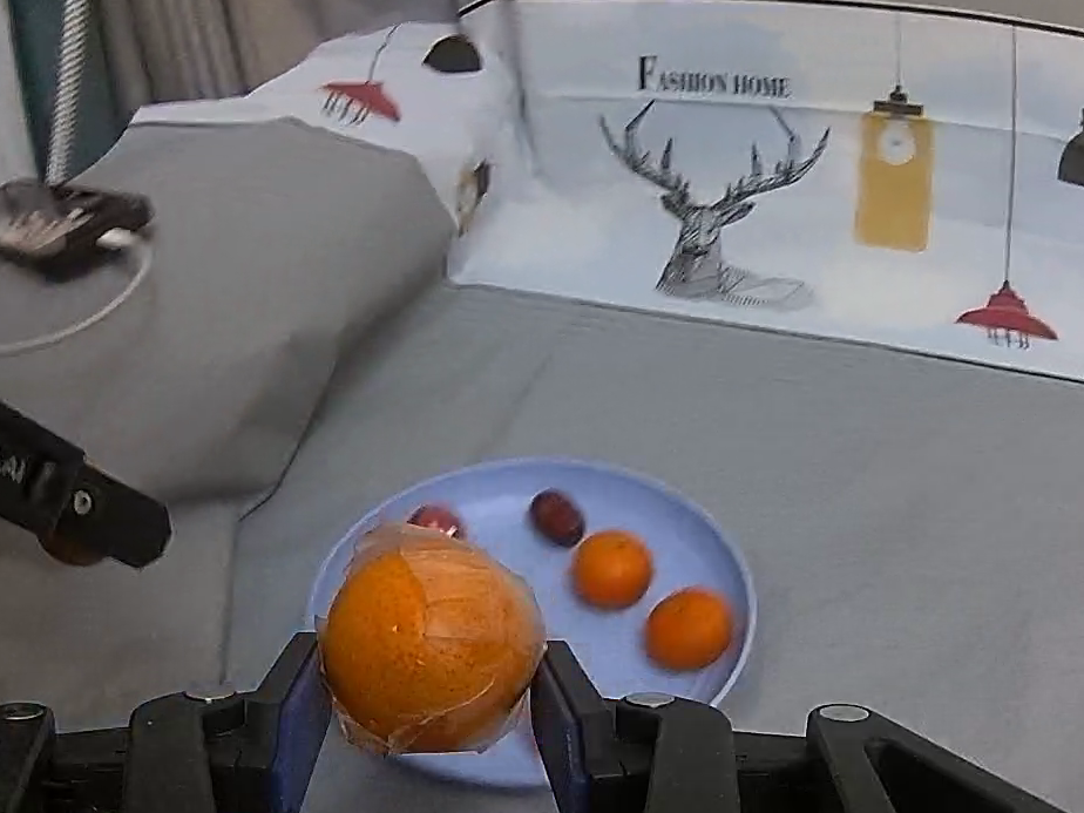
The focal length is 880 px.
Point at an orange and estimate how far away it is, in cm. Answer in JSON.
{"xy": [612, 569], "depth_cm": 38.6}
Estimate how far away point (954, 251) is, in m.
0.579
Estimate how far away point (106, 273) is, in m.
0.436
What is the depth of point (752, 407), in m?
0.516
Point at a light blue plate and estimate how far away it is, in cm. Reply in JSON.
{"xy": [488, 495], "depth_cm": 45.7}
